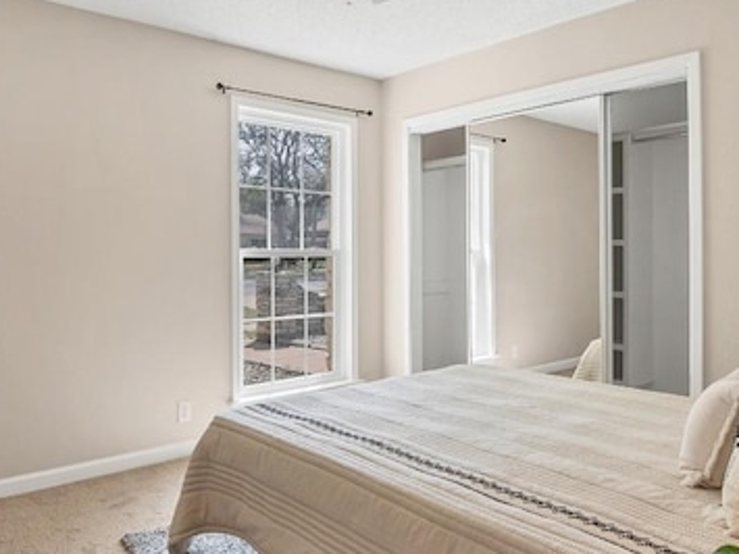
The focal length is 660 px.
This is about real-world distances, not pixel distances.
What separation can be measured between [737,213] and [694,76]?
709 mm

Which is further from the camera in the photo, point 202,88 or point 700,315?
point 202,88

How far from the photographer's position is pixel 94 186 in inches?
138

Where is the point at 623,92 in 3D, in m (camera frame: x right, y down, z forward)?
(1.38, -1.01, 3.63)

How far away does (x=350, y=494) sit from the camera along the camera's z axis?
6.27 feet

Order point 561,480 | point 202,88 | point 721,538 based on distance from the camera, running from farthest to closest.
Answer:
point 202,88 → point 561,480 → point 721,538

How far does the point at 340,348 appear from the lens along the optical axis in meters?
4.87

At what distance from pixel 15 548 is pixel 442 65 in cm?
371

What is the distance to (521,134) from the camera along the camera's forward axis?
13.8ft

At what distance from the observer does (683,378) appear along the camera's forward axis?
3.45m

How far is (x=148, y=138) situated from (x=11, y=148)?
737 mm

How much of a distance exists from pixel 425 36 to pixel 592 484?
298cm

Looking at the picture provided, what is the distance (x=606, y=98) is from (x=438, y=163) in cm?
136

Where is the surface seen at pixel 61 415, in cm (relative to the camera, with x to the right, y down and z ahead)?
(-163, 73, 345)

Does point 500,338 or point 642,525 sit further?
point 500,338

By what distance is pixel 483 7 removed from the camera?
3533 mm

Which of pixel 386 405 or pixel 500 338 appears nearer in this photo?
pixel 386 405

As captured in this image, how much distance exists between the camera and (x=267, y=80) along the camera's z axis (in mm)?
4259

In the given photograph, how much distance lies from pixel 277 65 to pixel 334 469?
3.09m

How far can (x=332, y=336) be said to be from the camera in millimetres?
4856

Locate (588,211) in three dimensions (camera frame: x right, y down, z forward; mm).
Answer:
(1248, -381, 3844)

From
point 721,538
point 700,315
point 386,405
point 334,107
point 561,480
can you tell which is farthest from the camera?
point 334,107

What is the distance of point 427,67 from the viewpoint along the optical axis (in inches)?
182
